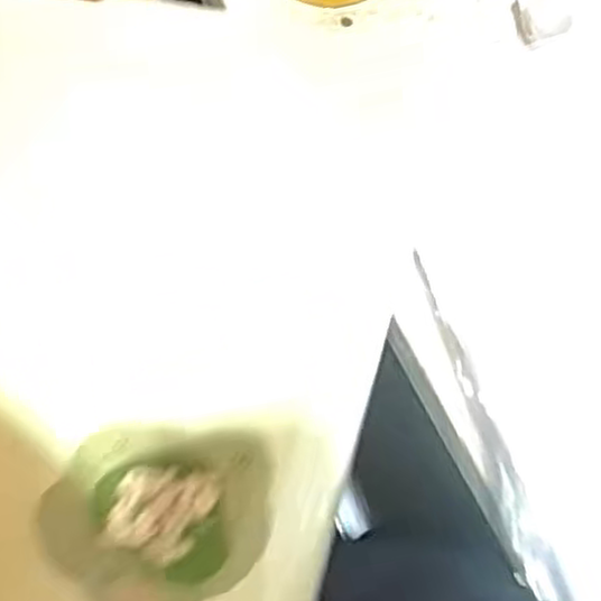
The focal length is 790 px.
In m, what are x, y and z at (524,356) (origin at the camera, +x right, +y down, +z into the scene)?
(0.123, 0.030, 0.475)

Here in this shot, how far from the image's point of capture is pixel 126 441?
0.164 m

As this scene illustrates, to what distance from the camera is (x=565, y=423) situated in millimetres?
464

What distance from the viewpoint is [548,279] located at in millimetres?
480

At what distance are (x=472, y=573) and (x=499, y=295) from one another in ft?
0.529

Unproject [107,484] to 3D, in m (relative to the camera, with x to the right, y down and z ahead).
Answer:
(-0.041, 0.039, 0.167)

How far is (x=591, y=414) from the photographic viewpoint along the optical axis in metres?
0.467

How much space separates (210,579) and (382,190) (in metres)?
0.315

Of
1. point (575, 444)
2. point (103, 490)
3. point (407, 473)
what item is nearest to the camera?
point (103, 490)

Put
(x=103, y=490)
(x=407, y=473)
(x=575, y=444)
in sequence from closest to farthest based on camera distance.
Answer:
1. (x=103, y=490)
2. (x=575, y=444)
3. (x=407, y=473)

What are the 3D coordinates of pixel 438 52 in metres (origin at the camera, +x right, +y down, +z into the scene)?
(0.088, -0.162, 0.521)

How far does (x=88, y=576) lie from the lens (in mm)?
176

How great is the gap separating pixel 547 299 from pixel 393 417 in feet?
0.530

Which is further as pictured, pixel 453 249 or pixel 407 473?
pixel 407 473

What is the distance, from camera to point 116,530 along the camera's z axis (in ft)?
0.562

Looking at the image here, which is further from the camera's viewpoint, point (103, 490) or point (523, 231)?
point (523, 231)

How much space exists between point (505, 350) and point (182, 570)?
1.062 feet

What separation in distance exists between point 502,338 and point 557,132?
0.125m

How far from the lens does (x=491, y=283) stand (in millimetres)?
481

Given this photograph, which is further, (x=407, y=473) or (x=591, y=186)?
(x=407, y=473)

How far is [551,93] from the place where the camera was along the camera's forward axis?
1.596 feet

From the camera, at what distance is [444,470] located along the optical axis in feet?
1.923

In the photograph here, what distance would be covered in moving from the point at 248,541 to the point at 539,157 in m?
0.363
